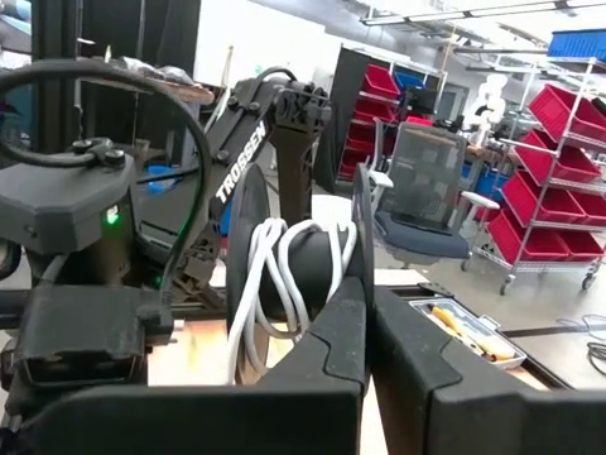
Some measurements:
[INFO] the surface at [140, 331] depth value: 21 centimeters
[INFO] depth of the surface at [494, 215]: 333 centimeters
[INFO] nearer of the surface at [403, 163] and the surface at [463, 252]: the surface at [463, 252]
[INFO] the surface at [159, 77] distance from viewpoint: 215 centimeters
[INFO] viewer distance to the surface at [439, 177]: 267 centimeters
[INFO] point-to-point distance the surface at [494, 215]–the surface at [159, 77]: 271 centimeters
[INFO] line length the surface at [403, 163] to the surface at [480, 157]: 115 centimeters
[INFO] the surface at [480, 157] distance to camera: 340 centimeters
